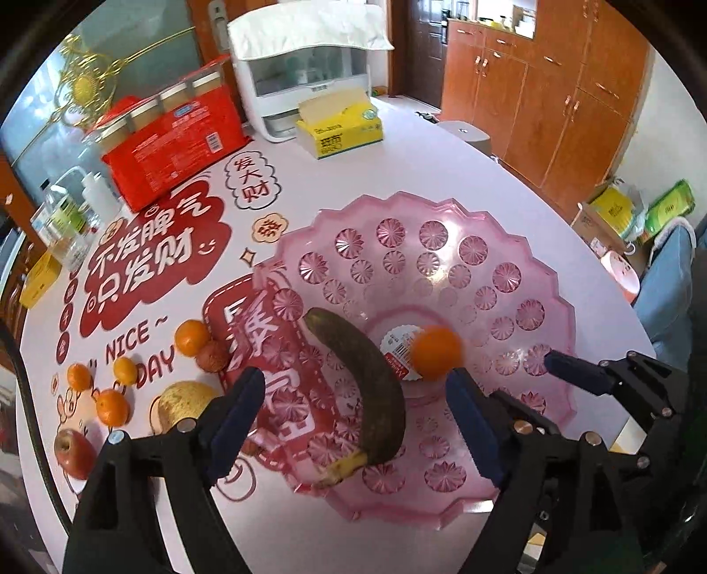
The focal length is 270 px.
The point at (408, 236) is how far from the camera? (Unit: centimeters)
~25.9 centimeters
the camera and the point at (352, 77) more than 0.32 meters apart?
yep
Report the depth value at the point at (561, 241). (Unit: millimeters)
~303 millimeters
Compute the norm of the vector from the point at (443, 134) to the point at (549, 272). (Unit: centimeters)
~40.7 centimeters
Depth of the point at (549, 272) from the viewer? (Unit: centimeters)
~19.5 centimeters
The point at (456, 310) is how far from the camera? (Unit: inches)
~9.8 inches
